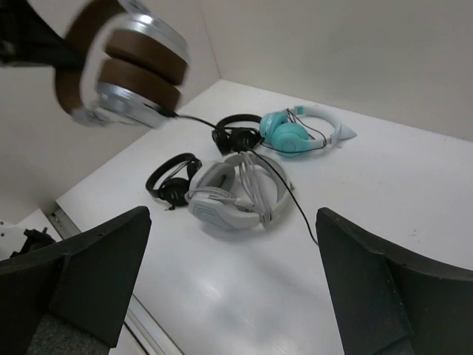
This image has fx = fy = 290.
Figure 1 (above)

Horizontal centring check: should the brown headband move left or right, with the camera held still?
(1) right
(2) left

1

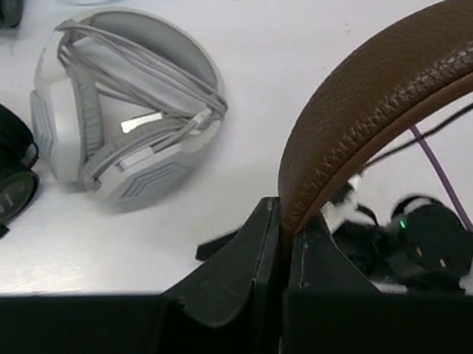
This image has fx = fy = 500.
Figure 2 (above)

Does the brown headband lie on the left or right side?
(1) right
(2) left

1

